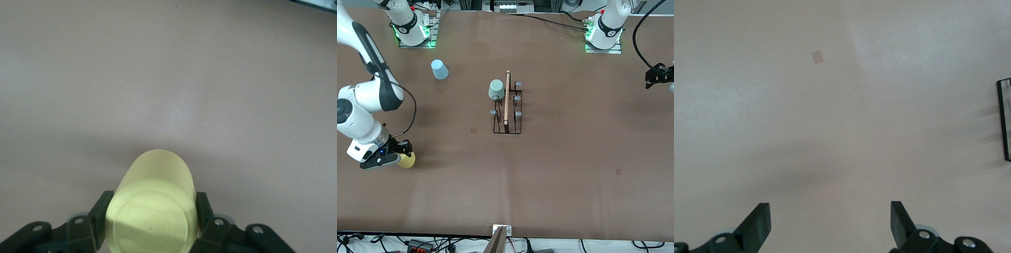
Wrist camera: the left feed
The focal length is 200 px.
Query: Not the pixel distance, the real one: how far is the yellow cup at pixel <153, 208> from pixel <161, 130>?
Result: Around 18.5 centimetres
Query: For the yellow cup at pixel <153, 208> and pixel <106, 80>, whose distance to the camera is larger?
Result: Pixel <106, 80>
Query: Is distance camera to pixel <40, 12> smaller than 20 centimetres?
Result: No
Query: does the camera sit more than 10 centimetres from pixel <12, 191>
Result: Yes
